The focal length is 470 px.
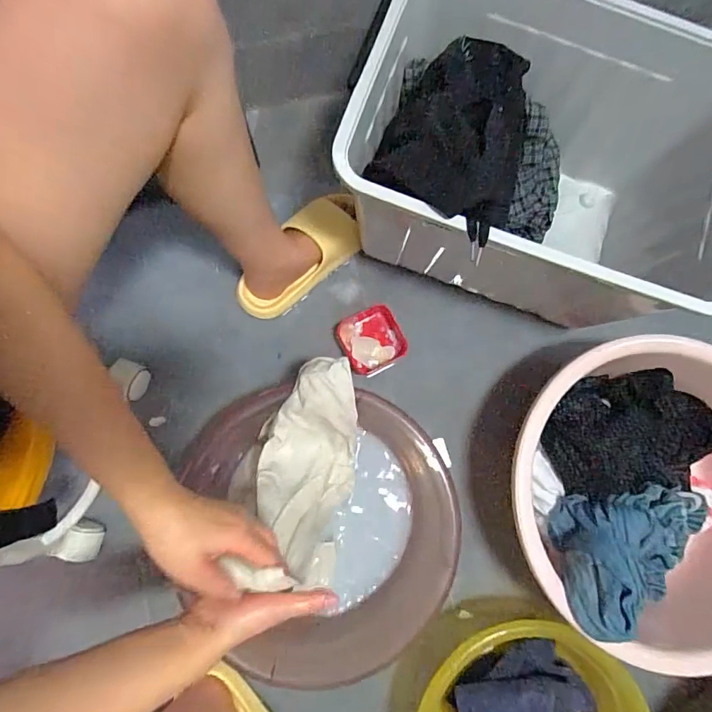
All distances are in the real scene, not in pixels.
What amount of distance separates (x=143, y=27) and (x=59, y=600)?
0.653m

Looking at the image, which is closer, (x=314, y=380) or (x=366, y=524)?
(x=314, y=380)

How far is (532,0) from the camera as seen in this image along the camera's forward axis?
53.5cm

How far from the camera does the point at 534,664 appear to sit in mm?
634

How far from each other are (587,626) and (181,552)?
445mm

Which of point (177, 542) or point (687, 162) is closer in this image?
point (177, 542)

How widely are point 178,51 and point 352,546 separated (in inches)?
23.85

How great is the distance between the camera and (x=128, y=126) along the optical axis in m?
0.379

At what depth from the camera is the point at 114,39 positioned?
329 mm

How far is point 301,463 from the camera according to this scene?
0.587m

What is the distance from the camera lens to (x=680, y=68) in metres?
0.537

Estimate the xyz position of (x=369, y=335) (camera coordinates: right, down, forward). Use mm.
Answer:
(21, -32, 741)

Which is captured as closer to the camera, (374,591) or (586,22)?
(586,22)

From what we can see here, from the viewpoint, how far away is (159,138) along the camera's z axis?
39.0 centimetres

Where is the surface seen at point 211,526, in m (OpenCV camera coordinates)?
(-0.120, 0.142, 0.405)

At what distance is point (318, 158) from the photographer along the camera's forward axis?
0.794 m

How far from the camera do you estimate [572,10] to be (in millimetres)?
528

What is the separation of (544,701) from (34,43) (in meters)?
0.853

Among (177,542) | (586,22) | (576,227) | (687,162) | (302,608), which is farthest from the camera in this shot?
(576,227)

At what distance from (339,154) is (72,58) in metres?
0.229

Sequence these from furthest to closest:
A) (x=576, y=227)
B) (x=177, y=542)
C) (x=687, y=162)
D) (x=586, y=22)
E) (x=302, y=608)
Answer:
(x=576, y=227), (x=687, y=162), (x=586, y=22), (x=302, y=608), (x=177, y=542)

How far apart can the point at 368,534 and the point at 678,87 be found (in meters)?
0.706

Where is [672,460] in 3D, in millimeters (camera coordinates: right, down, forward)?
(422, 138, 619)
